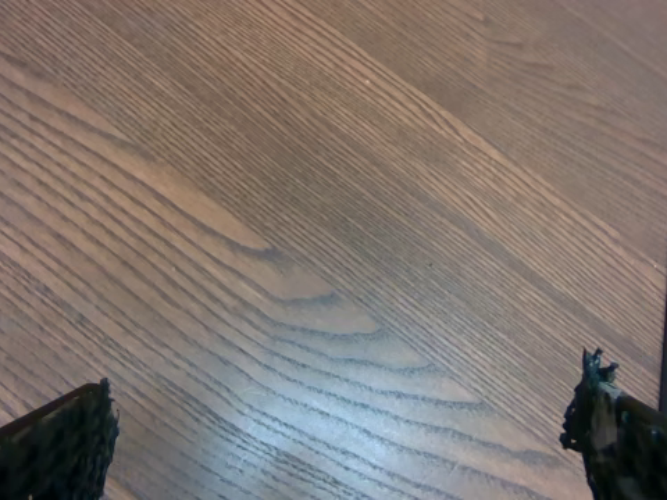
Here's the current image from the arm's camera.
**Any idea how far the point at (273, 332) is from the point at (88, 164)?
[a] 124 mm
[b] 75 mm**
[a] 124 mm

**Any idea how far the point at (356, 385) is from the point at (166, 406)?
[a] 42 mm
[b] 359 mm
[c] 175 mm
[d] 86 mm**
[d] 86 mm

**Any idea how far the point at (68, 175) is from the point at (617, 285)?
[a] 152 mm
[b] 1485 mm
[c] 325 mm
[d] 695 mm**
[c] 325 mm

**Assess if the point at (131, 27) is at a larger distance from the camera than the point at (273, 332).
[a] No
[b] Yes**
[b] Yes

